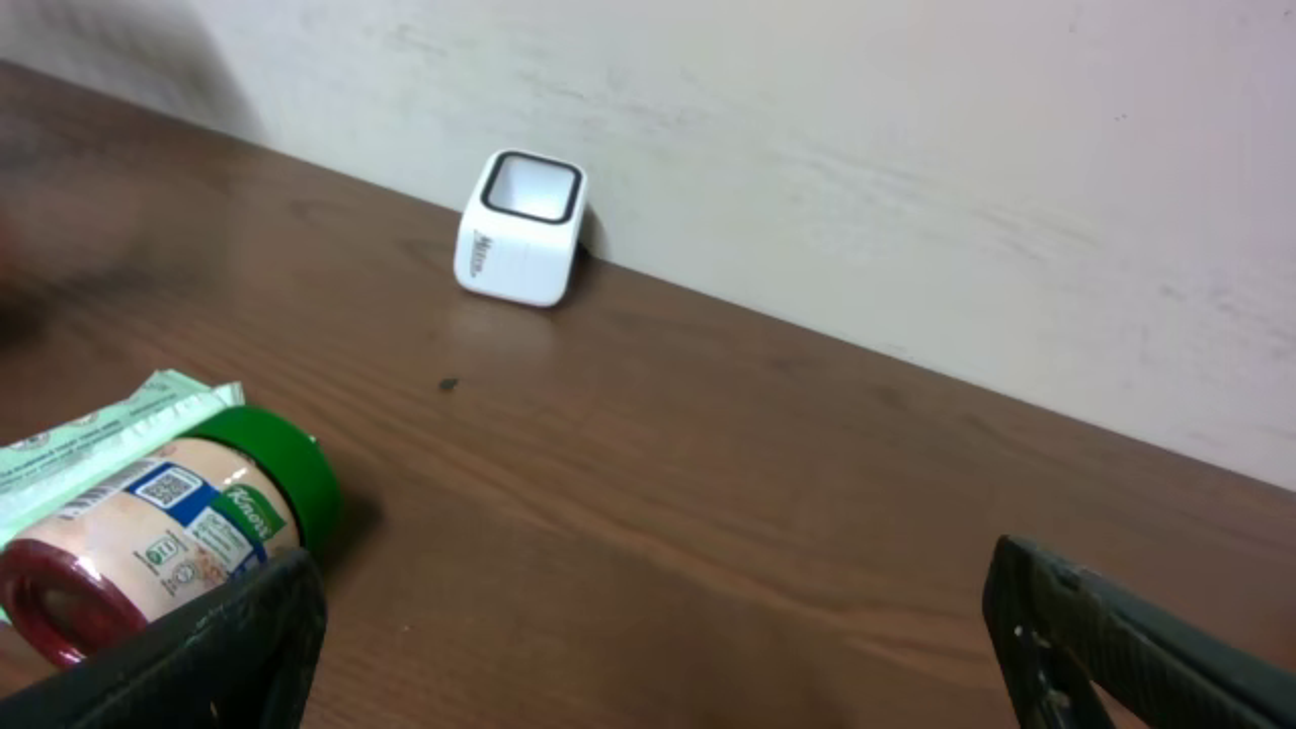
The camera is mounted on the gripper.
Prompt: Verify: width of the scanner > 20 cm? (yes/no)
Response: No.

